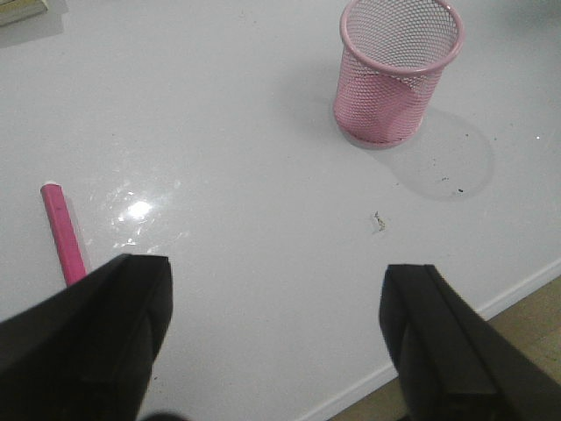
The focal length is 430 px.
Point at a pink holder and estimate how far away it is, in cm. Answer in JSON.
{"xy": [400, 43], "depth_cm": 36.0}
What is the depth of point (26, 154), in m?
0.390
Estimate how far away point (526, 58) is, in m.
0.427
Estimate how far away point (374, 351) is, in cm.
30.6
